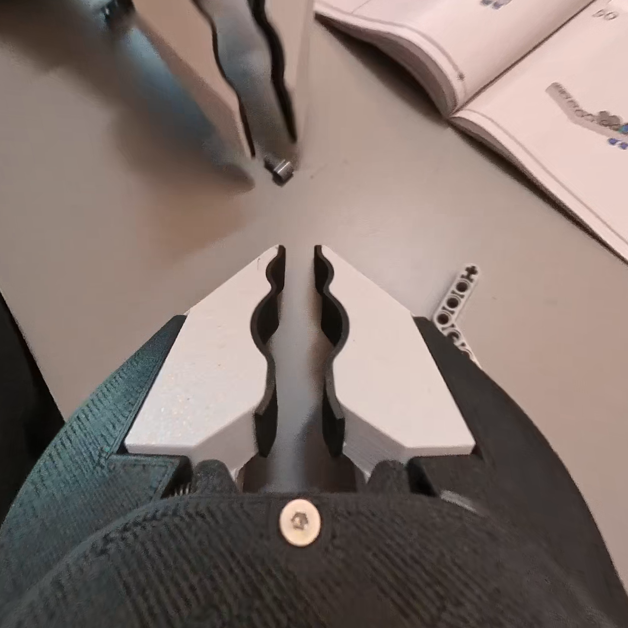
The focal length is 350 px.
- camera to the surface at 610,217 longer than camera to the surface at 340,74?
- No
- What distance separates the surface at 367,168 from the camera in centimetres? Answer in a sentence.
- The distance between the camera and the surface at 367,168 comes out to 16.6 centimetres.
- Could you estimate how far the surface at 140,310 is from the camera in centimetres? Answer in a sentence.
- In camera coordinates, the surface at 140,310 has a depth of 15.5 centimetres.
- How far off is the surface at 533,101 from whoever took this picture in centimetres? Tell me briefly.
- The surface at 533,101 sits 16.2 centimetres from the camera.
